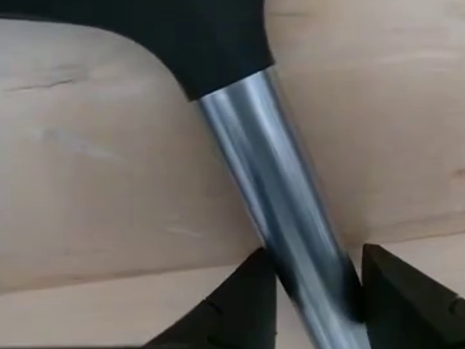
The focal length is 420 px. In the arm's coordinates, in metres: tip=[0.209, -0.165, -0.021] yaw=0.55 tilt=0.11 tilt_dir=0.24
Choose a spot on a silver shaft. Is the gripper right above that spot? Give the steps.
Silver shaft: pixel (242, 110)
Going straight down, the gripper lands at: (320, 268)
Gap right in the picture ≈ -0.019 m
Gap up in the picture ≈ 0.044 m
Picture right, in the arm's axes = (cos(yaw), sin(yaw)) = (cos(0.55), sin(0.55)) = (0.853, 0.523)
Picture up, in the arm's axes = (-sin(yaw), cos(yaw)) = (-0.523, 0.853)
Move = gap right * picture right + gap up * picture up = -0.019 * (0.853, 0.523) + 0.044 * (-0.523, 0.853) = (-0.039, 0.028) m
Target = tip + move = (0.209, -0.165) + (-0.039, 0.028) = (0.170, -0.137) m
Distance to move = sqrt((-0.039)^2 + 0.028^2) = 0.048 m
Lined up (within 0.02 m)? 0.048 >= 0.02, so no
